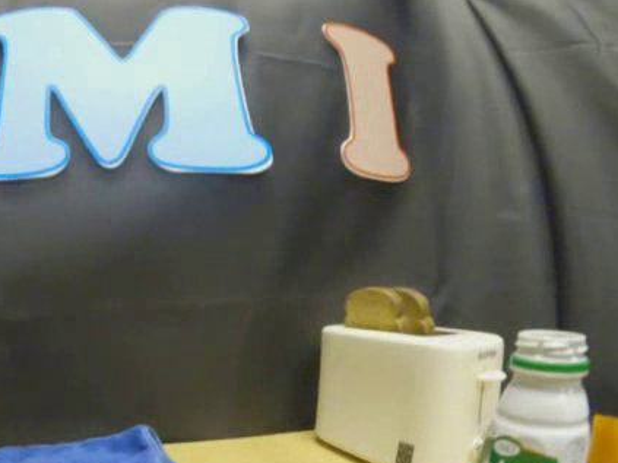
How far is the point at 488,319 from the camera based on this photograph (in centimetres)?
74.6

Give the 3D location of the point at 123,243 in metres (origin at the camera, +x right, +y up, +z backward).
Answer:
(-0.223, -0.012, -0.529)

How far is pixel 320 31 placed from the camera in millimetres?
745

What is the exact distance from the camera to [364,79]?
0.76 metres

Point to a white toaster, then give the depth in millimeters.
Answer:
[409,392], 446 millimeters

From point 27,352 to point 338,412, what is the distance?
0.40 meters

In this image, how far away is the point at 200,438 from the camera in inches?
21.21

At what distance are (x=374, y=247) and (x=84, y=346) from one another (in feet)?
1.46

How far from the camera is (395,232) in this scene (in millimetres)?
721

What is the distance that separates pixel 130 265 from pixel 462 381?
0.41m

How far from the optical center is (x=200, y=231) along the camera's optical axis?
0.58 m

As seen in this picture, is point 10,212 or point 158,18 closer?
point 10,212

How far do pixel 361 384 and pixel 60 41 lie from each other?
64.8cm

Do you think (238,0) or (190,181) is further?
(238,0)

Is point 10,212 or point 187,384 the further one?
point 187,384

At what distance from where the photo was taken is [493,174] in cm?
80.1

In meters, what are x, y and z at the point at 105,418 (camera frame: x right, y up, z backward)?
(-0.244, -0.262, -0.484)

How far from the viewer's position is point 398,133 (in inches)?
30.05
